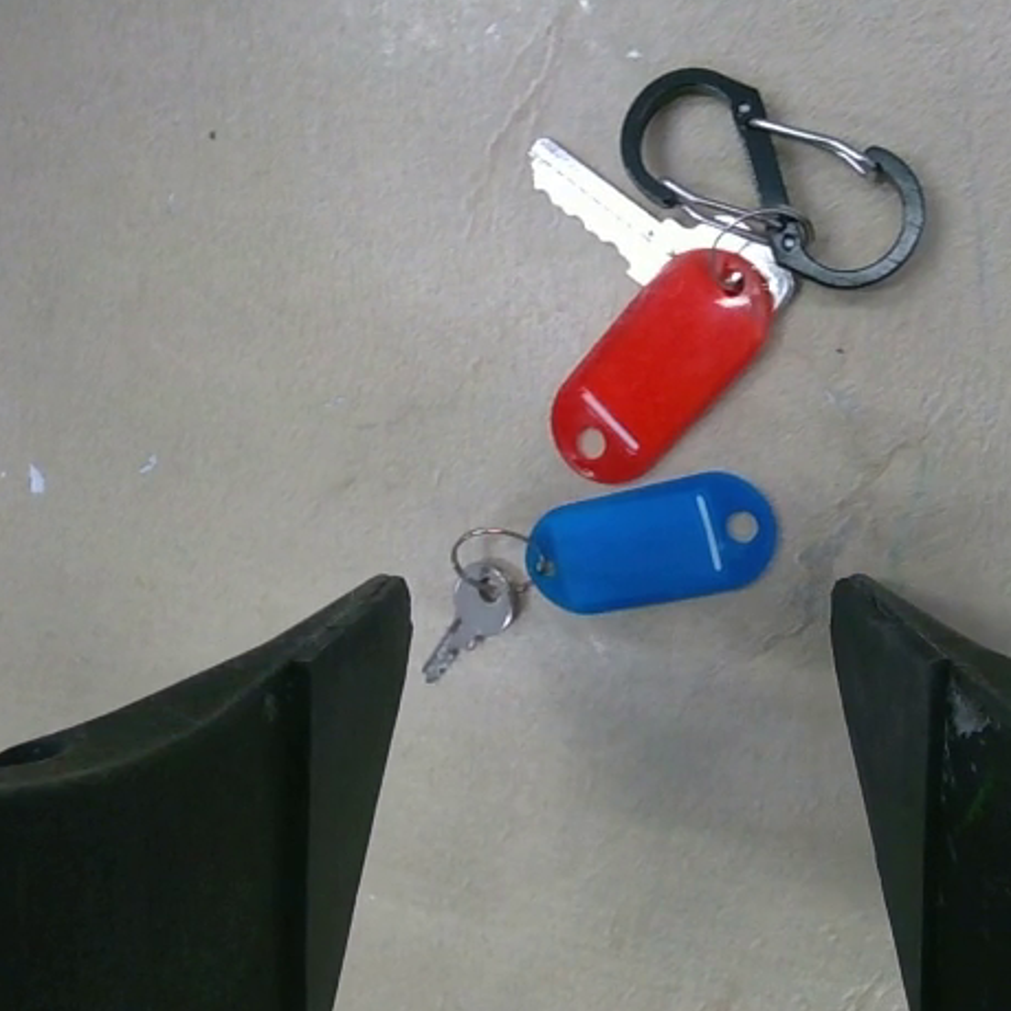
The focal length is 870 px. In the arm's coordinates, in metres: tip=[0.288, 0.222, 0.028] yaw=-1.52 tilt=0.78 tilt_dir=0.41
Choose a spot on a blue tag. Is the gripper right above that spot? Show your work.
Blue tag: pixel (686, 537)
Going straight down, the gripper lands at: (643, 576)
Offset right in the image ~ 0.008 m
Offset up in the image ~ 0.008 m
Image right, in the arm's axes = (cos(yaw), sin(yaw)) = (cos(-1.52), sin(-1.52)) = (0.051, -0.999)
Image up, in the arm's axes = (-sin(yaw), cos(yaw)) = (0.999, 0.051)
Move = offset right * image right + offset up * image up = 0.008 * (0.051, -0.999) + 0.008 * (0.999, 0.051) = (0.008, -0.008) m
New position = tip + move = (0.288, 0.222) + (0.008, -0.008) = (0.296, 0.214) m
Length of the move = sqrt(0.008**2 + (-0.008)**2) = 0.011 m
Lined up (within 0.02 m)? 0.011 < 0.02, so yes
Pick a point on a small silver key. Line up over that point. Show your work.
Small silver key: pixel (486, 601)
Going straight down, the gripper lands at: (643, 576)
Offset right in the image ~ -0.033 m
Offset up in the image ~ -0.008 m
Image right, in the arm's axes = (cos(yaw), sin(yaw)) = (cos(-1.52), sin(-1.52)) = (0.051, -0.999)
Image up, in the arm's axes = (-sin(yaw), cos(yaw)) = (0.999, 0.051)
Move = offset right * image right + offset up * image up = -0.033 * (0.051, -0.999) + (-0.008) * (0.999, 0.051) = (-0.010, 0.033) m
New position = tip + move = (0.288, 0.222) + (-0.010, 0.033) = (0.278, 0.255) m
Length of the move = sqrt((-0.010)**2 + 0.033**2) = 0.034 m
Lined up before the move (within 0.02 m)? 0.034 >= 0.02, so no
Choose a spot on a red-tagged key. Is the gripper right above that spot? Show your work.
Red-tagged key: pixel (686, 337)
Going straight down, the gripper lands at: (643, 576)
Offset right in the image ~ 0.010 m
Offset up in the image ~ 0.044 m
Image right, in the arm's axes = (cos(yaw), sin(yaw)) = (cos(-1.52), sin(-1.52)) = (0.051, -0.999)
Image up, in the arm's axes = (-sin(yaw), cos(yaw)) = (0.999, 0.051)
Move = offset right * image right + offset up * image up = 0.010 * (0.051, -0.999) + 0.044 * (0.999, 0.051) = (0.044, -0.008) m
New position = tip + move = (0.288, 0.222) + (0.044, -0.008) = (0.332, 0.214) m
Length of the move = sqrt(0.044**2 + (-0.008)**2) = 0.045 m
Lined up (within 0.02 m)? 0.045 >= 0.02, so no
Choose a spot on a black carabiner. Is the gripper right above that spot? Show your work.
Black carabiner: pixel (783, 227)
Going straight down, the gripper lands at: (643, 576)
Offset right in the image ~ 0.026 m
Offset up in the image ~ 0.061 m
Image right, in the arm's axes = (cos(yaw), sin(yaw)) = (cos(-1.52), sin(-1.52)) = (0.051, -0.999)
Image up, in the arm's axes = (-sin(yaw), cos(yaw)) = (0.999, 0.051)
Move = offset right * image right + offset up * image up = 0.026 * (0.051, -0.999) + 0.061 * (0.999, 0.051) = (0.062, -0.023) m
New position = tip + move = (0.288, 0.222) + (0.062, -0.023) = (0.350, 0.199) m
Length of the move = sqrt(0.062**2 + (-0.023)**2) = 0.066 m
Lined up (within 0.02 m)? 0.066 >= 0.02, so no
